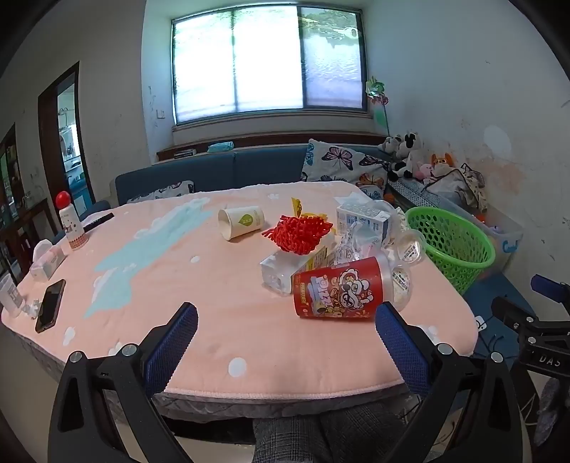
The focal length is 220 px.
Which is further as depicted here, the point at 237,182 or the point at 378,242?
the point at 237,182

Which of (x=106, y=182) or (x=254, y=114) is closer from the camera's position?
(x=106, y=182)

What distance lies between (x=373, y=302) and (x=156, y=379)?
0.724 feet

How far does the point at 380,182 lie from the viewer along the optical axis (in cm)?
135.7

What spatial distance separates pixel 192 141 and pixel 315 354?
2264 millimetres

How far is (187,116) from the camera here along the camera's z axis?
1.868 m

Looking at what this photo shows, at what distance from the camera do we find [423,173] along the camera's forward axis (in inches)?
44.64

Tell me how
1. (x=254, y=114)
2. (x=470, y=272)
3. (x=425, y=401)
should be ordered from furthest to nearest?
1. (x=254, y=114)
2. (x=470, y=272)
3. (x=425, y=401)

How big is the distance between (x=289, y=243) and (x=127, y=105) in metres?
1.905

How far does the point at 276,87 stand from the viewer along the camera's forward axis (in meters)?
1.807

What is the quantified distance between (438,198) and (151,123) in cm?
215.0

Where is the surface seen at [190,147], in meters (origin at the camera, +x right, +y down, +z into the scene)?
(-0.788, -0.787, 1.590)

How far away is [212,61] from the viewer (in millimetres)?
1586

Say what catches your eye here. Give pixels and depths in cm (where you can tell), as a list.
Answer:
- red-capped bottle (71, 221)
- phone (50, 306)
- tissue pack (48, 262)
- black remote (98, 221): 60.4 cm
- red fluffy ball (299, 233): 29.1 cm
- pink-covered table (214, 321): 27.4 cm

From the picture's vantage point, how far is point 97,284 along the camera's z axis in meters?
0.332

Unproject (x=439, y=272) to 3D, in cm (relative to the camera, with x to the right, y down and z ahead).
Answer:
(28.4, 5.5, 32.7)

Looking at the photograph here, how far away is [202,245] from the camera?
44.1 cm

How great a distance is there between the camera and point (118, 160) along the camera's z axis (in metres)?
1.386
